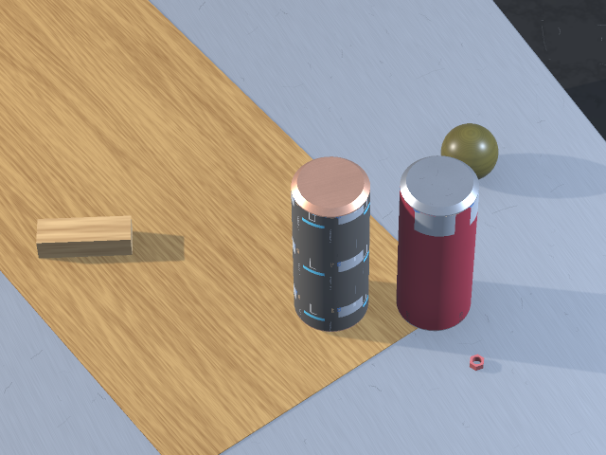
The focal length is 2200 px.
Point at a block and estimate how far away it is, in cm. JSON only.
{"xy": [84, 237], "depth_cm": 159.2}
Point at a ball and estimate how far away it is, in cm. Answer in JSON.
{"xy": [472, 148], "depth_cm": 161.5}
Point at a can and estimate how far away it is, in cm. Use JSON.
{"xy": [330, 243], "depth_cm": 147.6}
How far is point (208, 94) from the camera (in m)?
1.706
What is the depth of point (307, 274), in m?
1.511
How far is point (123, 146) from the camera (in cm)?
167.2
